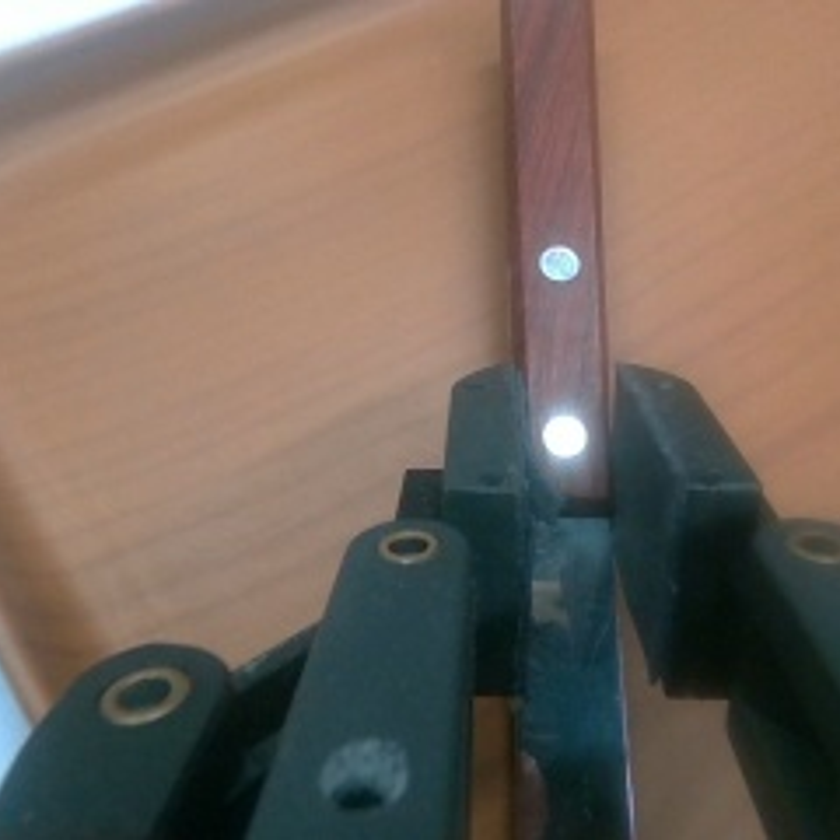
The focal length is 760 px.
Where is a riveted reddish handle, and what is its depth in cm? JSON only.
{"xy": [554, 211], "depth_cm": 10.7}
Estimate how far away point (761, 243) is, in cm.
14.6
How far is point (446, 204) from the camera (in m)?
0.137
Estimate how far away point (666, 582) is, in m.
0.079
